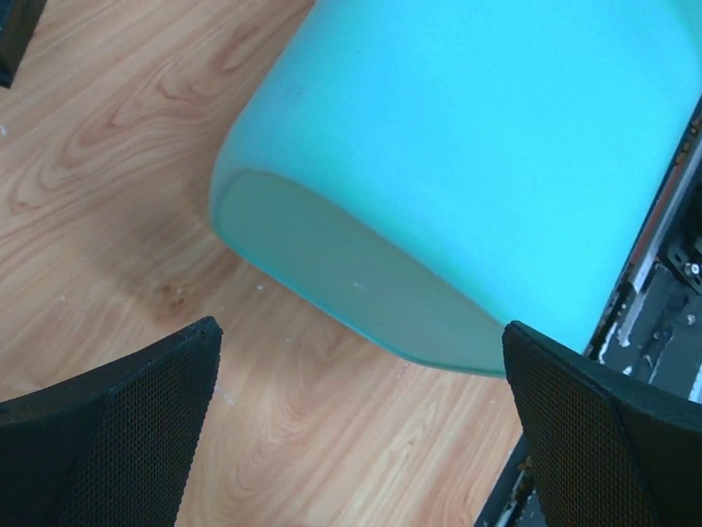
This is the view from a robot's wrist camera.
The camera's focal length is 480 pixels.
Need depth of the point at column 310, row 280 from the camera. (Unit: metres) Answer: approximately 0.243 metres
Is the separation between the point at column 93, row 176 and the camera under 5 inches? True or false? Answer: false
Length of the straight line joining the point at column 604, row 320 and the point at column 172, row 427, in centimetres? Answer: approximately 44.3 centimetres
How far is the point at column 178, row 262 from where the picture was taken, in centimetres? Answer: approximately 30.2 centimetres
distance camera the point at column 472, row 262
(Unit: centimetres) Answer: approximately 16.6 centimetres
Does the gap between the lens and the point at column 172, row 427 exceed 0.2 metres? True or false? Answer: false
